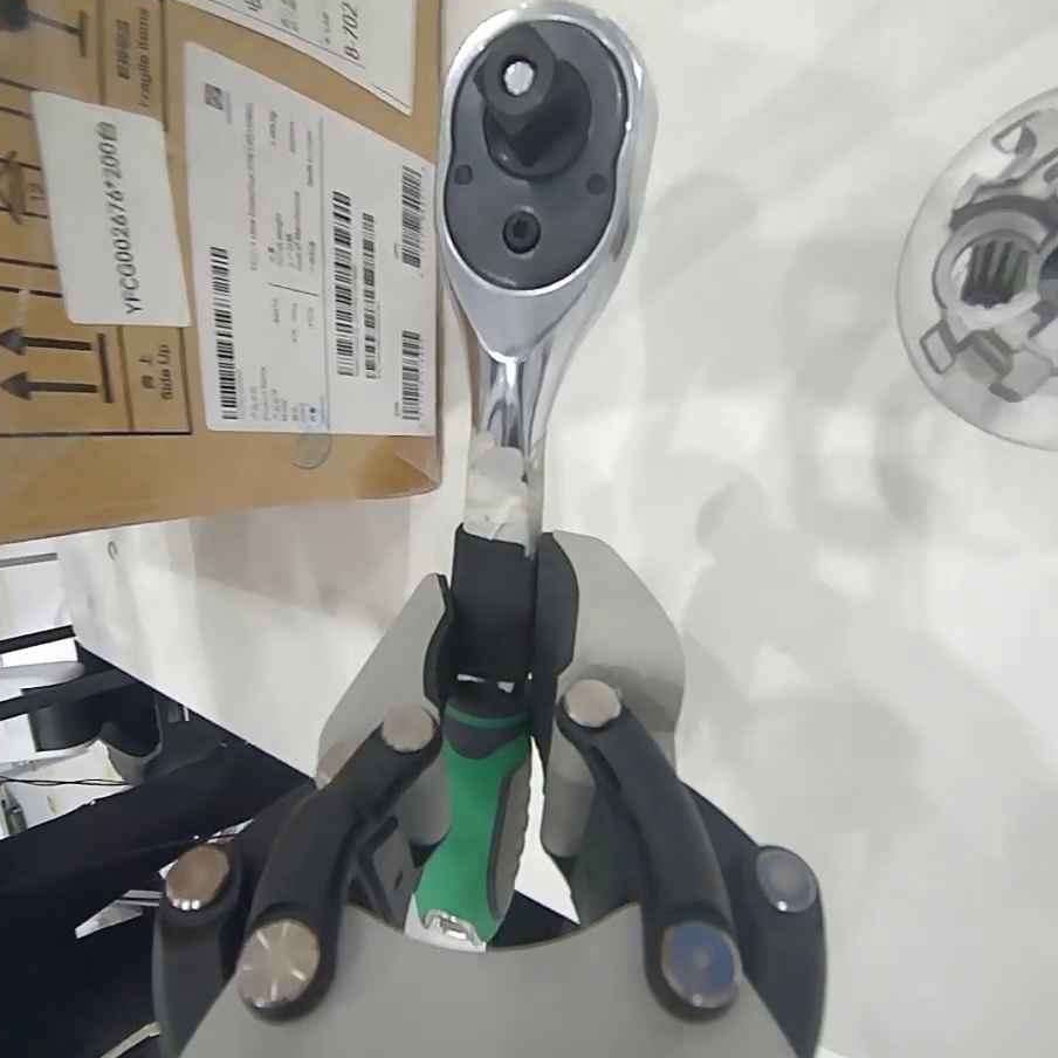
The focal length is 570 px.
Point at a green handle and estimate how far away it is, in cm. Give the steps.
Position in the image: (468, 876)
Edge pixels: (461, 922), (497, 689)
Size in the image = √((497 - 461)² + (922 - 689)²) = 236 px
Physical size ≈ 4.7 cm
Distance from the camera = focal length · physical size / size in the image = 570 · 4.7 / 236 = 11.4 cm
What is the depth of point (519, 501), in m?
0.110
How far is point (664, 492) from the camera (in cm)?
18.7
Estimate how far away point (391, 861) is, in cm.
7.8
